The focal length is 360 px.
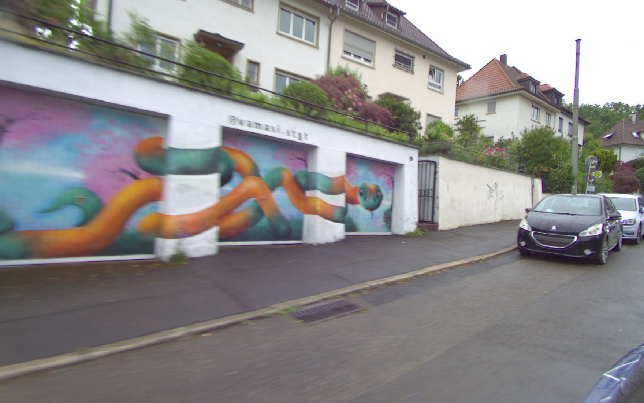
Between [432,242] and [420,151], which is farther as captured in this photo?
[420,151]

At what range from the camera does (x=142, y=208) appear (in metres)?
6.14

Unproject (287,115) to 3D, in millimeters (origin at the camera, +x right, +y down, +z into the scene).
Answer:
(-732, -1751, 7660)

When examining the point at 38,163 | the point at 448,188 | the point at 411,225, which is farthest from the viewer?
the point at 448,188

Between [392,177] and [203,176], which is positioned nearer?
[203,176]

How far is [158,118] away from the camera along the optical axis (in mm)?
6287

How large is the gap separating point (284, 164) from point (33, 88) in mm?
4416

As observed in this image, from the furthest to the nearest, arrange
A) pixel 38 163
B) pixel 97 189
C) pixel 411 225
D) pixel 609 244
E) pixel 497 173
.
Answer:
pixel 497 173, pixel 411 225, pixel 609 244, pixel 97 189, pixel 38 163

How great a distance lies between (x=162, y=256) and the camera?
20.2 ft

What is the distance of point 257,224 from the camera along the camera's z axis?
7.65 m

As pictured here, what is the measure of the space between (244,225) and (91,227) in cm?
264

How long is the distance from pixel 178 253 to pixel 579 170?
22.5 meters

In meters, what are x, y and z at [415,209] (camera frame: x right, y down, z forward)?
(2.73, 0.21, 10.61)

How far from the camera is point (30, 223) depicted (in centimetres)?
520

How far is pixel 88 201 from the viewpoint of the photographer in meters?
5.65

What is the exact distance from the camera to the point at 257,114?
284 inches

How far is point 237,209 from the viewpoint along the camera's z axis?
7316 mm

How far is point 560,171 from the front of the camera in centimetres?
2125

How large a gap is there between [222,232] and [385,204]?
16.4 feet

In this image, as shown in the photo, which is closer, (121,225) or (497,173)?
(121,225)

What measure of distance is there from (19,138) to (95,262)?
1971 millimetres

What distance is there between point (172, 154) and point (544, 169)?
23407 millimetres

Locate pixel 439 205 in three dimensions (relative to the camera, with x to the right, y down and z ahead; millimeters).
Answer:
(3740, 108, 11512)
